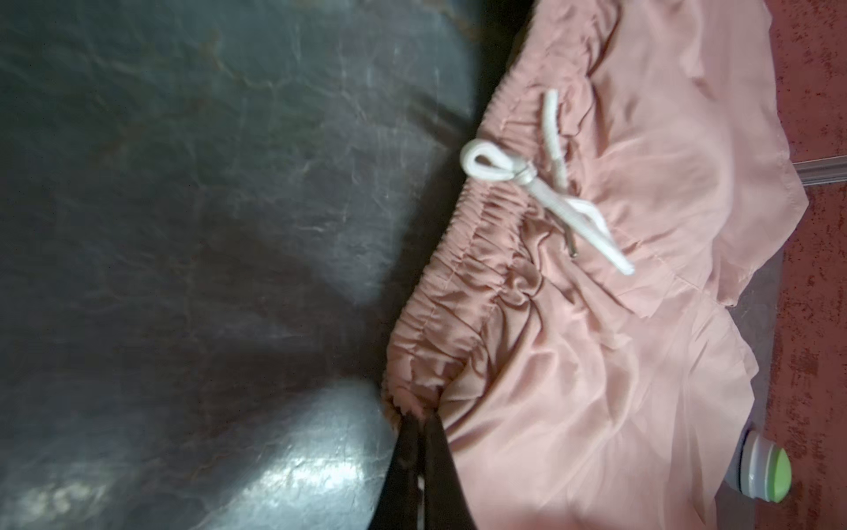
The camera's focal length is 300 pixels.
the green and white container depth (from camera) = 41 centimeters
